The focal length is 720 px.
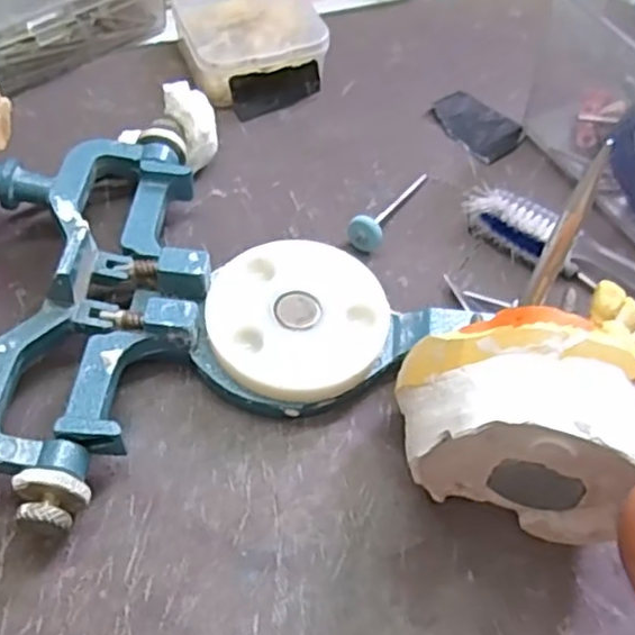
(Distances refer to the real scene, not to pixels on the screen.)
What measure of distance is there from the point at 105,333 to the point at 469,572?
0.402ft

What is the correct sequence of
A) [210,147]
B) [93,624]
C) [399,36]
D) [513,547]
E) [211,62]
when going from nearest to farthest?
[93,624] → [513,547] → [210,147] → [211,62] → [399,36]

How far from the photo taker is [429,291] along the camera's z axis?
24.8 cm

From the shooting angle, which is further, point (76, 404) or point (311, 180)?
point (311, 180)

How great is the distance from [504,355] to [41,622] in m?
0.131

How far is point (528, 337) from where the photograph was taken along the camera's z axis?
17.1cm

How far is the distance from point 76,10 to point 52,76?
0.028 meters

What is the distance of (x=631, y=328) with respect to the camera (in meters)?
0.178

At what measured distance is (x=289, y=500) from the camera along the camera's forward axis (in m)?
0.199

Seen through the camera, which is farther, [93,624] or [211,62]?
[211,62]

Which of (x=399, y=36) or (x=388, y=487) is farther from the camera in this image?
(x=399, y=36)

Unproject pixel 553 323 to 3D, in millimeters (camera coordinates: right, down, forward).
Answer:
(56, 1, 175)

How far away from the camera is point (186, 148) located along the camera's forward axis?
257mm

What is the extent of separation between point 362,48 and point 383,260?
124mm

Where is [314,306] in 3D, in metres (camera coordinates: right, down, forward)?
(-0.001, -0.003, 0.221)

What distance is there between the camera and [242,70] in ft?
0.943

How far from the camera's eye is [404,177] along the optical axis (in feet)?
0.914

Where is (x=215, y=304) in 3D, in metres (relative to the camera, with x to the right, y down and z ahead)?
(-0.031, -0.004, 0.218)

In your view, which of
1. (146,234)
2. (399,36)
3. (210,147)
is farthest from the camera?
(399,36)

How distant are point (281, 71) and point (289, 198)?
0.060 metres

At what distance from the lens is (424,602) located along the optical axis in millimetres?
186

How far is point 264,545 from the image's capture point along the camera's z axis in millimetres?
191

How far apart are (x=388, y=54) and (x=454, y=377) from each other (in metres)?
0.197
